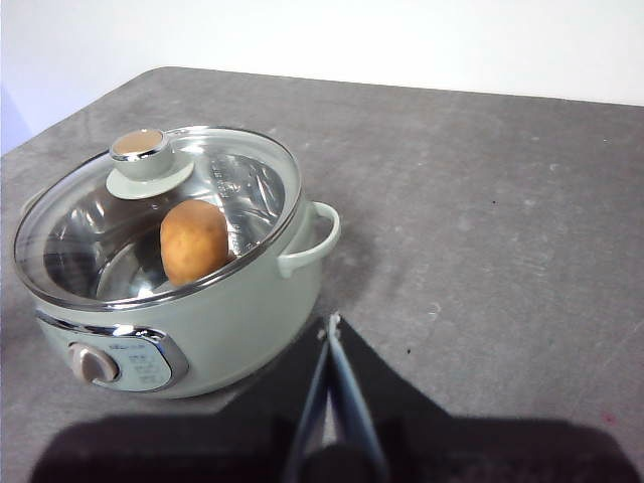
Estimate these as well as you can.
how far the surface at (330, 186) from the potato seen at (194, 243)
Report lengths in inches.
10.1 inches
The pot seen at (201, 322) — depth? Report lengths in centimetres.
32.5 centimetres
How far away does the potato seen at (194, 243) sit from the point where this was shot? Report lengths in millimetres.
396 millimetres
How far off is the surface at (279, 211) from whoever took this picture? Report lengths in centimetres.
44.9 centimetres
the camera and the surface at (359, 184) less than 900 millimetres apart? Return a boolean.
True
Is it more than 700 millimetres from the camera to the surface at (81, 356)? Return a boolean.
False
